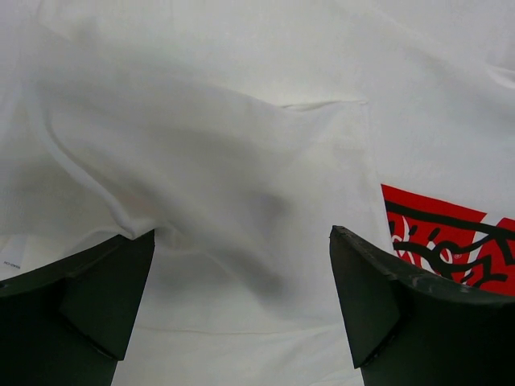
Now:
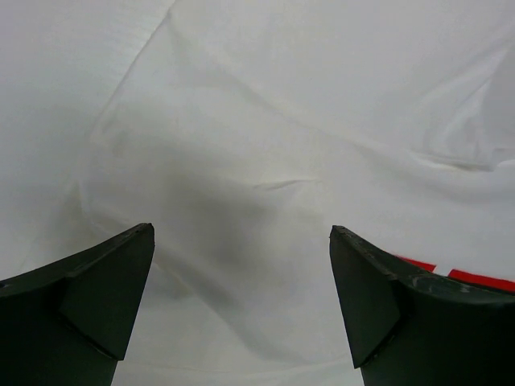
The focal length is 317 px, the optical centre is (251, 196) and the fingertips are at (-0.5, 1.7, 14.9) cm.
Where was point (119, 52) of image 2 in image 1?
out of view
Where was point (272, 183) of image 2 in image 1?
[301, 104]
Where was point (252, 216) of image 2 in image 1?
[272, 150]
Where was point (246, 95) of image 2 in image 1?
out of view
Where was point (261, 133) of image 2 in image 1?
[292, 28]
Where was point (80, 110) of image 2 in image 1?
out of view
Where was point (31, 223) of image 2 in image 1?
out of view
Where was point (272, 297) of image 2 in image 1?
[294, 250]
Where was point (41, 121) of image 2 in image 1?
out of view
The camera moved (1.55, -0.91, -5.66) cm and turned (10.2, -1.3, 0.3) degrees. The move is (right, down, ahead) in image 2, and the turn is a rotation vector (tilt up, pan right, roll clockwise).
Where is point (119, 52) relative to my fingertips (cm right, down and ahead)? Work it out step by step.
Same point in image 1: out of view, so can't triangulate
Depth ≈ 19.2 cm
Right of the camera = (x - centre x) × depth / focal length = (119 - 251) × 19.2 / 317 = -8.0 cm
Down from the camera = (y - centre y) × depth / focal length = (52 - 196) × 19.2 / 317 = -8.7 cm
From the fingertips = (right, down, depth) - fingertips = (-8.0, -8.7, 19.2) - (-0.5, 1.7, 14.9) = (-7.5, -10.4, 4.3) cm
Would the fingertips close on that exact spot? no
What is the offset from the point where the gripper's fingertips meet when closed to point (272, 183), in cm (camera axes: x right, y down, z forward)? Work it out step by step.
Same point in image 1: (301, 104)
Lens distortion: small
Without the rotation = (301, 104) rotated by (-10.2, 1.3, -0.3) degrees = (306, 162)
Parallax in x = 306 - 272 = 34 px
Pixels from centre = 306 - 251 = 55 px
Depth = (focal length × move right - pixels from centre × move ahead) / parallax = (317 × 1.55 - 55 × (-5.66)) / 34 = (491.35 - (-311.3)) / 34 = 802.65 / 34 = 23.6 cm
Right of the camera = (x - centre x) × depth / focal length = (272 - 251) × 23.6 / 317 = 1.6 cm
Down from the camera = (y - centre y) × depth / focal length = (183 - 196) × 23.6 / 317 = -1.0 cm
From the fingertips = (right, down, depth) - fingertips = (1.6, -1.0, 23.6) - (-0.5, 1.7, 14.9) = (2.1, -2.7, 8.7) cm
Would the fingertips close on that exact spot? no
